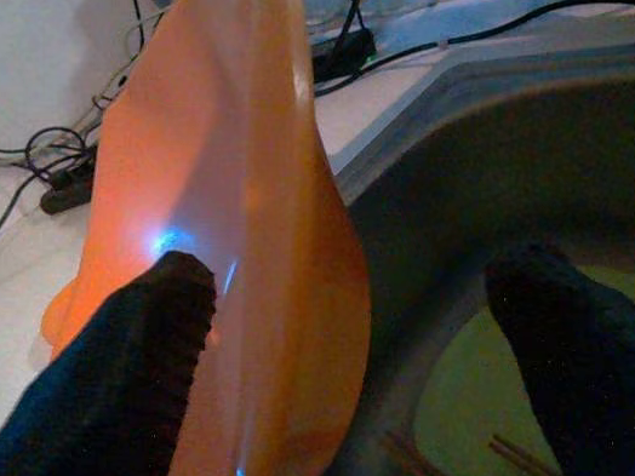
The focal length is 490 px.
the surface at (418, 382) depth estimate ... 41 centimetres.
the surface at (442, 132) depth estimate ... 40 centimetres.
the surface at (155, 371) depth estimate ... 7 centimetres.
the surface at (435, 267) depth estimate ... 43 centimetres.
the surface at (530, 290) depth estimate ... 9 centimetres.
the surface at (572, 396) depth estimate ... 7 centimetres.
